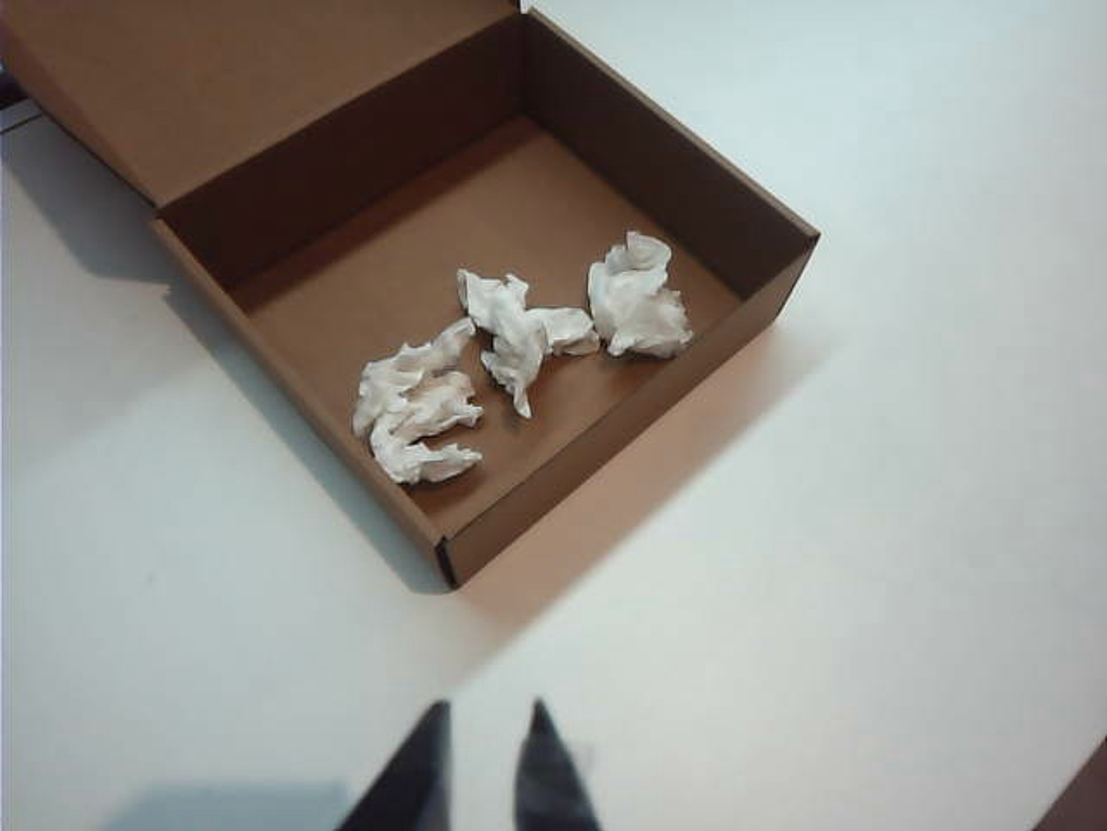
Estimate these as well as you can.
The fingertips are 21.7 centimetres off the table.
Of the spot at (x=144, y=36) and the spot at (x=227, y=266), the spot at (x=227, y=266) is lower.
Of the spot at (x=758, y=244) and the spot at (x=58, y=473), the spot at (x=58, y=473) is lower.
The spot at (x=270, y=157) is 5.5 centimetres above the table.
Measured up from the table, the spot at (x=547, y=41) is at 5.3 centimetres.
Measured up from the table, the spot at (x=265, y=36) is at 6.0 centimetres.
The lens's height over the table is 31.9 centimetres.
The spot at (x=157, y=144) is 6.0 centimetres above the table.
